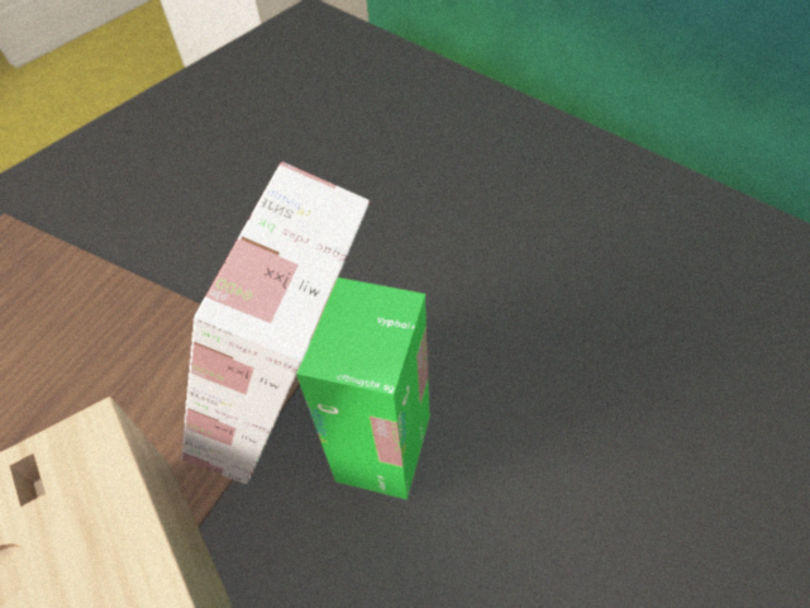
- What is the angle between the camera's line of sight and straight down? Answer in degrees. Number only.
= 36
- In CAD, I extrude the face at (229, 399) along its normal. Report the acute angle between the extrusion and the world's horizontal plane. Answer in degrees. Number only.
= 0
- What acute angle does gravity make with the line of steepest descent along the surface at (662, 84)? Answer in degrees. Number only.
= 0
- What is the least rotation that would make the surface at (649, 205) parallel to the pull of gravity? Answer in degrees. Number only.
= 90
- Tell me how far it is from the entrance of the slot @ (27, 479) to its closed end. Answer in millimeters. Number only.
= 18
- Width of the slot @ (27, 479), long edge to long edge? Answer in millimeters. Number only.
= 9
